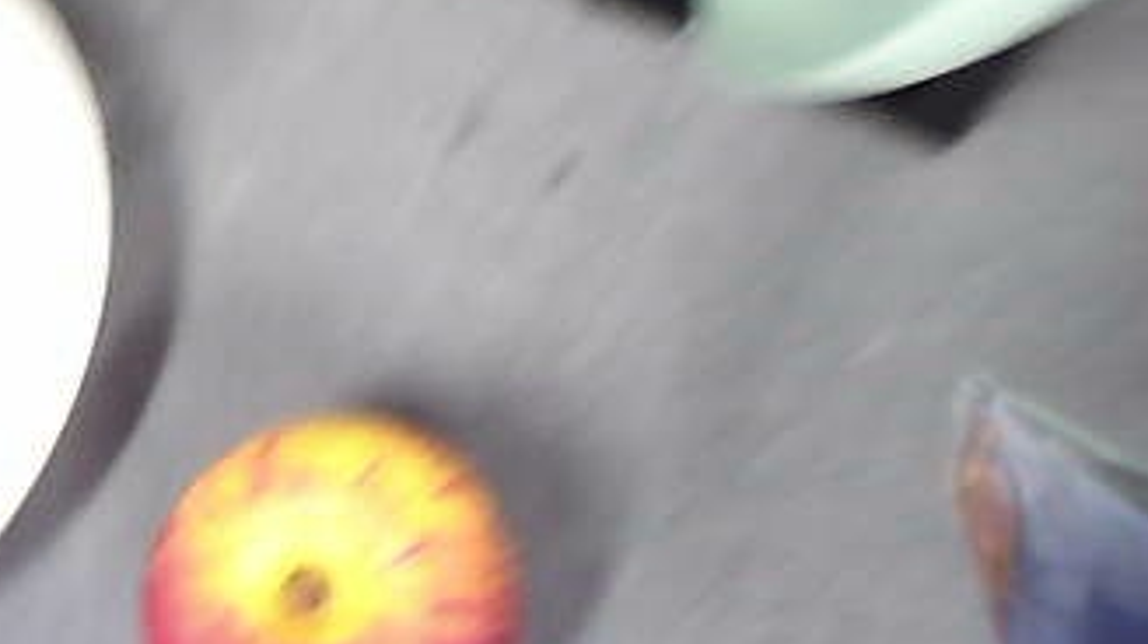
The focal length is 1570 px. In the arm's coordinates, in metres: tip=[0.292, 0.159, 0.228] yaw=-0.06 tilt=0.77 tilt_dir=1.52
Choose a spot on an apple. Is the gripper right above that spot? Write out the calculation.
Apple: pixel (330, 607)
Going straight down, the gripper lands at: (415, 610)
Error right in the image ≈ -0.015 m
Error up in the image ≈ 0.001 m
Image right, in the arm's axes = (cos(yaw), sin(yaw)) = (cos(-0.06), sin(-0.06)) = (0.998, -0.060)
Image up, in the arm's axes = (-sin(yaw), cos(yaw)) = (0.060, 0.998)
Move = error right × image right + error up × image up = -0.015 × (0.998, -0.060) + 0.001 × (0.060, 0.998) = (-0.015, 0.002) m
Goal = tip + move = (0.292, 0.159) + (-0.015, 0.002) = (0.277, 0.161) m
Length of the move = √((-0.015)² + 0.002²) = 0.015 m
Lined up (within 0.02 m)? 0.015 < 0.02, so yes
